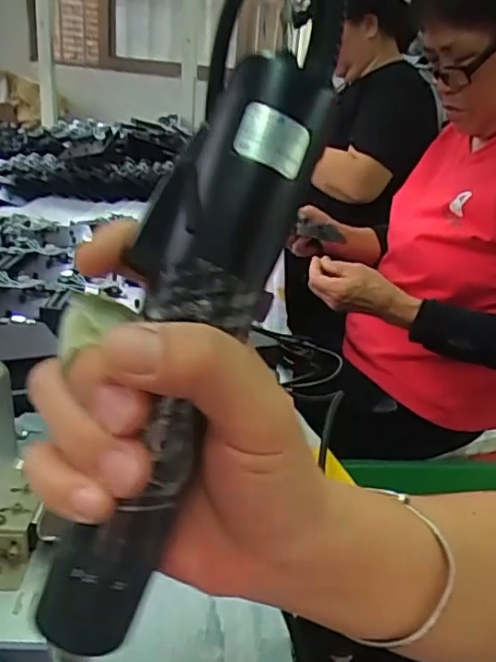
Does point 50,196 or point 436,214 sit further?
point 50,196

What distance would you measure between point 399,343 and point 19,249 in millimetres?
568

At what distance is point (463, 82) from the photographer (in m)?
0.736

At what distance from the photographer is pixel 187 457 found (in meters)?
0.186

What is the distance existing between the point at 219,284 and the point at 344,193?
1.275 meters

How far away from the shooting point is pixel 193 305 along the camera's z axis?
0.179 meters

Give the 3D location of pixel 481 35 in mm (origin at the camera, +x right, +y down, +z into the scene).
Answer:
(277, -350, 688)

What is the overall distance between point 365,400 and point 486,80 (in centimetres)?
45.8

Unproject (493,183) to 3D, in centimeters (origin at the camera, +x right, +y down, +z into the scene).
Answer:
(32.7, -19.6, 76.9)

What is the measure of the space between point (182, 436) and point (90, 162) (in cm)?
133.3

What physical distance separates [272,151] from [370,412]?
73.0 cm

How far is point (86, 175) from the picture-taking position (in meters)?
1.369

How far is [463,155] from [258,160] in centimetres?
76.5

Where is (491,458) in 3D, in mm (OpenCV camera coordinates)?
(430, 224, 1011)

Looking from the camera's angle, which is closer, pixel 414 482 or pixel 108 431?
pixel 108 431

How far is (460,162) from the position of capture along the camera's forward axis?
2.797 ft

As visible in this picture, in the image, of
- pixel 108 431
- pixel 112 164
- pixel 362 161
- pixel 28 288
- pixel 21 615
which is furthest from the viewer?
pixel 112 164

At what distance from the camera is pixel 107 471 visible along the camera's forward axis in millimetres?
171

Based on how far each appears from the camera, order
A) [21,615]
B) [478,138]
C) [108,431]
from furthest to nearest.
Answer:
[478,138]
[21,615]
[108,431]

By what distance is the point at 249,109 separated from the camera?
17.6 centimetres

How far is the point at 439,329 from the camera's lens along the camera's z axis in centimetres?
73.3

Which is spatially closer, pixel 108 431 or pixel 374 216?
pixel 108 431

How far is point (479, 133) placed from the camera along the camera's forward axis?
0.800 metres
